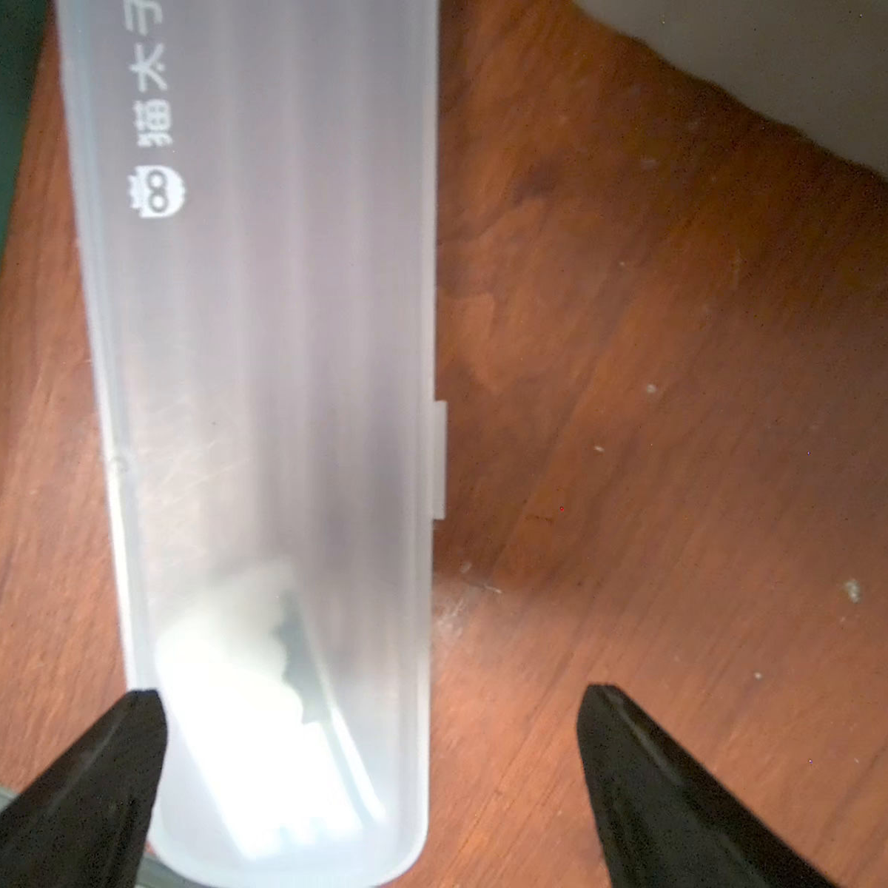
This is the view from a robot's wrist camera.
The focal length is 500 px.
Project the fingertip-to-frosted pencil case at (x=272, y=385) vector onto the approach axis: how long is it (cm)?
5.0 centimeters.

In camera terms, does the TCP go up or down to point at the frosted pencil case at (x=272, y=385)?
Up.

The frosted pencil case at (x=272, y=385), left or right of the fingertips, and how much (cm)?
2.7 centimeters to the left.

